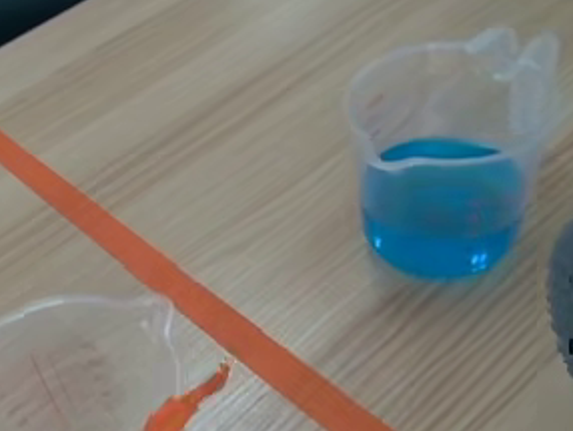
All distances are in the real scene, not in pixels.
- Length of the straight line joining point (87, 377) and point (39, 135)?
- The distance is about 25.5 centimetres.
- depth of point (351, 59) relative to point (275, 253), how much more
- by 13.1 centimetres
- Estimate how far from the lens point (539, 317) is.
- Its depth is about 38.8 centimetres.
